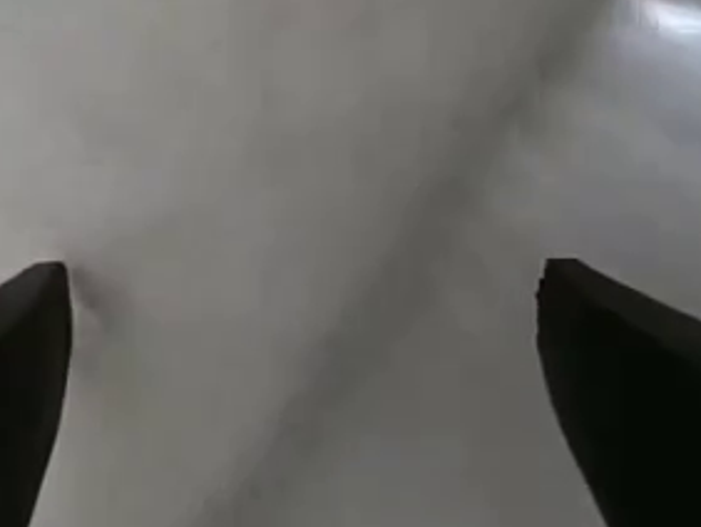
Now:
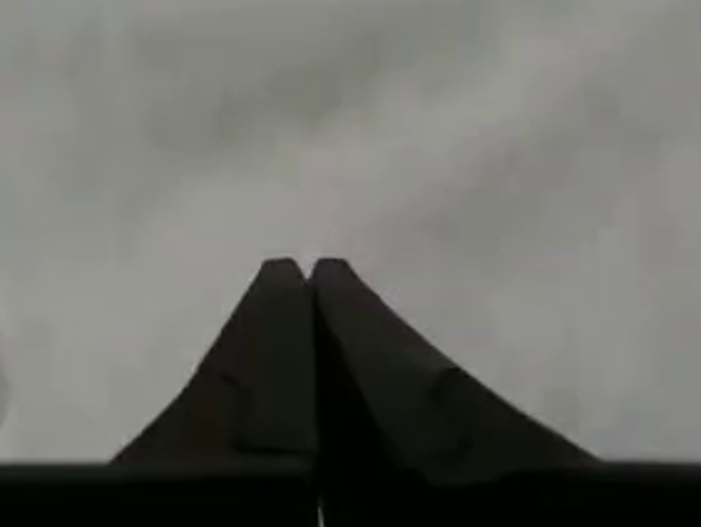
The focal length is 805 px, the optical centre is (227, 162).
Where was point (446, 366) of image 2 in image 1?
on the gripper
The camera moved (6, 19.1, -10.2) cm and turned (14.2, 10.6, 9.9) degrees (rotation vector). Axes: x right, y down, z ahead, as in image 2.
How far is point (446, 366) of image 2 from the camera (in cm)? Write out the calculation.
Same point in image 1: it moves with the camera, so can't triangulate
Depth ≈ 7.4 cm
